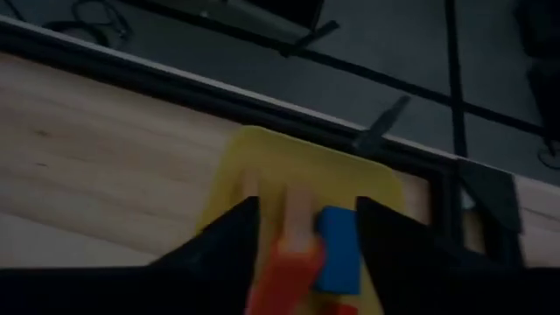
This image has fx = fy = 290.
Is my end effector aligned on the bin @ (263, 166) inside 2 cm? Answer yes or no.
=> no
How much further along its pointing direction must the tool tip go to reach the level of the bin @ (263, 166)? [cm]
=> 8.9
